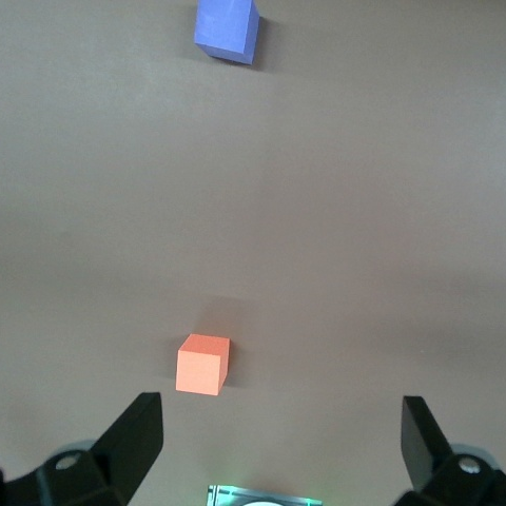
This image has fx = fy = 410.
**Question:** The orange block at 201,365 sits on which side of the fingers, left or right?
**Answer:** Left.

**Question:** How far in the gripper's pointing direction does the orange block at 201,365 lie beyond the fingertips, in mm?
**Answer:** 392mm.

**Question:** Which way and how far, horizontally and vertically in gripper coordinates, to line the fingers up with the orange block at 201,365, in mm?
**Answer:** Left by 140mm, then down by 141mm.

